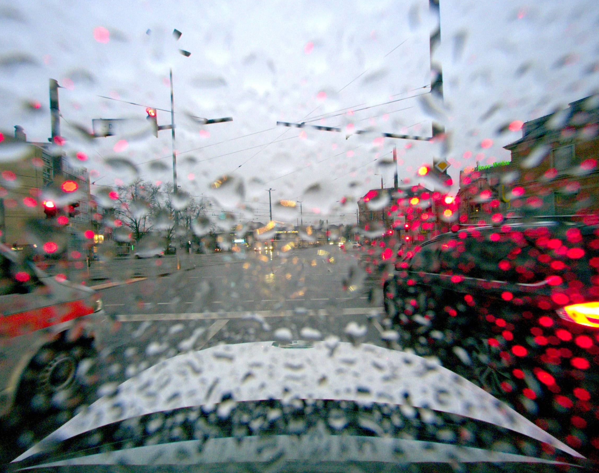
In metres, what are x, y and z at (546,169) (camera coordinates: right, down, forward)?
(24.10, -6.46, 26.26)

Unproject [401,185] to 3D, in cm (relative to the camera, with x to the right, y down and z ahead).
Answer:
(400, -196, 1033)

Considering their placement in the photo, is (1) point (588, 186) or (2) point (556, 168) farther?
(2) point (556, 168)

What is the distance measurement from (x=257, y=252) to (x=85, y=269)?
179ft

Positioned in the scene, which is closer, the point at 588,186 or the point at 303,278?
the point at 303,278

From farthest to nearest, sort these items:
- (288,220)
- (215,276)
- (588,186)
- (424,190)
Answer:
(288,220)
(588,186)
(215,276)
(424,190)

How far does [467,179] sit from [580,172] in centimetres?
2455

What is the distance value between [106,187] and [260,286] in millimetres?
6749

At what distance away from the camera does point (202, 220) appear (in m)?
74.1

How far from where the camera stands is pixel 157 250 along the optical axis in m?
41.4

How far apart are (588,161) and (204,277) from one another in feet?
110

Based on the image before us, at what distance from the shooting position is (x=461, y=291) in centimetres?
305

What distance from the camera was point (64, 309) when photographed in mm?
2351

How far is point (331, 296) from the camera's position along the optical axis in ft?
24.2

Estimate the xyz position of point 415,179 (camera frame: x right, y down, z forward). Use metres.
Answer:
(4.47, -2.16, 10.16)

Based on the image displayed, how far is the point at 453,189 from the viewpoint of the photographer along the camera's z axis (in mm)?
9708

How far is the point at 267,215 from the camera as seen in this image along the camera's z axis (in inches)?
2236

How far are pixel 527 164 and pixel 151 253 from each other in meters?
45.8

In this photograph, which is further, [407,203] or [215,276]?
[215,276]

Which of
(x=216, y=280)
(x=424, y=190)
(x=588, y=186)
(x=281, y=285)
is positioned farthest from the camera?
(x=588, y=186)

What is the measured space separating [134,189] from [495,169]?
13.0 metres

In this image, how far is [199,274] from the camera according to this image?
13512 millimetres

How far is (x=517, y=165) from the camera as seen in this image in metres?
8.77
